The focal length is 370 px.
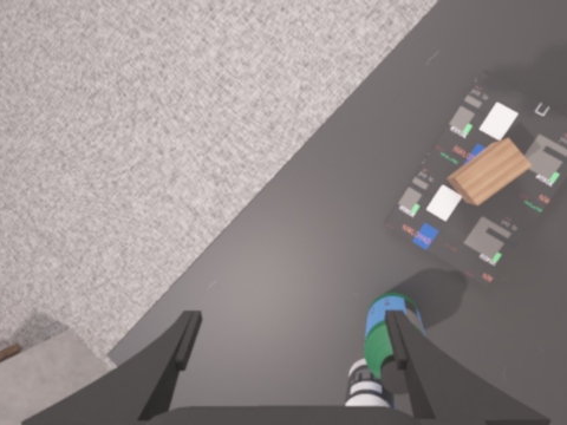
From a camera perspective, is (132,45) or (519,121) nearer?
(519,121)

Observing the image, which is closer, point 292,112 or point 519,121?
point 519,121

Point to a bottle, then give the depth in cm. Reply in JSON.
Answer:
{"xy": [380, 341], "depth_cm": 34.3}

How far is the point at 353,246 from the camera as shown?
17.84 inches

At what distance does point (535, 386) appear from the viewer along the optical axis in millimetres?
412

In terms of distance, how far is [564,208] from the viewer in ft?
1.276

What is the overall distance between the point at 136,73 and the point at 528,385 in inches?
55.35

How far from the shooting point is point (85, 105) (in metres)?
1.411

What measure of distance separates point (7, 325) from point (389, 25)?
1.836 meters

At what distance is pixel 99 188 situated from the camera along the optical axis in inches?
56.21

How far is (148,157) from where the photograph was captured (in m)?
1.364

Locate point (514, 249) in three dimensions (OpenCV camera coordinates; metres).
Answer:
(0.262, 0.042, 0.406)

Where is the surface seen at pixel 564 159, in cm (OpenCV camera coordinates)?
(29.8, -5.6, 37.7)

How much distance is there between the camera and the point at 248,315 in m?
0.498

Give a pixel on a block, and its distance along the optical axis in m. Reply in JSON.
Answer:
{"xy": [489, 171], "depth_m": 0.351}

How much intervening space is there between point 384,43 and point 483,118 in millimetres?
840

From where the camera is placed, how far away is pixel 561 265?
39.4 centimetres

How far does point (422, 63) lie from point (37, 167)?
1.535 m
